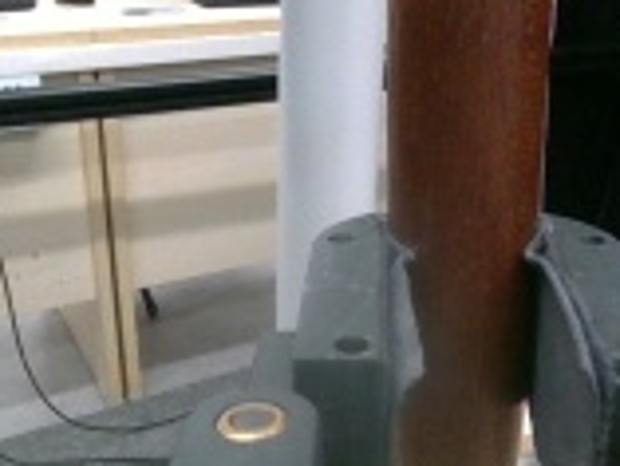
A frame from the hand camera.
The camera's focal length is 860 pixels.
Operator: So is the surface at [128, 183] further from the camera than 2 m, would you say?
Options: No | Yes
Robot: No
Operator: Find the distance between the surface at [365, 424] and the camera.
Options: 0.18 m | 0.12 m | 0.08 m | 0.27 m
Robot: 0.08 m
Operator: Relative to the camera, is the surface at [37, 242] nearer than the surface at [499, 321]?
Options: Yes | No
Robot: No
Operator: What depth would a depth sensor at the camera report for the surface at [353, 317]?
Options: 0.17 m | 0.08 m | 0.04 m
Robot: 0.08 m
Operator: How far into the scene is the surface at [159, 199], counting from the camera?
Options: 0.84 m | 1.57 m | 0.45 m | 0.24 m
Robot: 1.57 m
